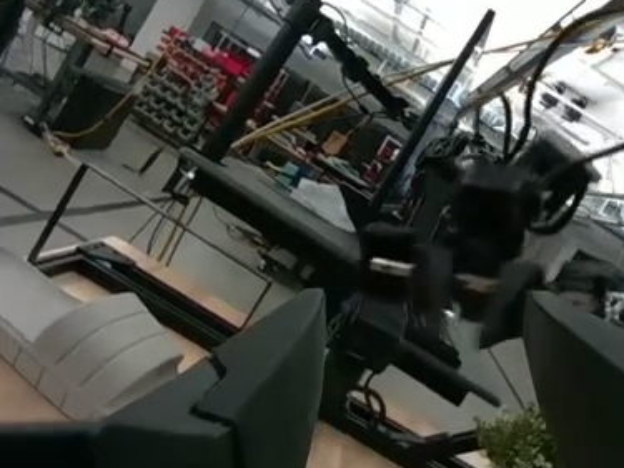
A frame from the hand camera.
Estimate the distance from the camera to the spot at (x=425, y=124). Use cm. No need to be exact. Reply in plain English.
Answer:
106 centimetres, roughly.
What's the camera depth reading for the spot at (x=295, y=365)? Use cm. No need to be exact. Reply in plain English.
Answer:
Depth: 8 centimetres.
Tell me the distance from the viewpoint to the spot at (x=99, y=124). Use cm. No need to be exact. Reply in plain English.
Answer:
Approximately 458 centimetres.
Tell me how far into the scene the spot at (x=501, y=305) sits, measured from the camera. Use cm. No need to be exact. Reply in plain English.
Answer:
Its depth is about 37 centimetres.
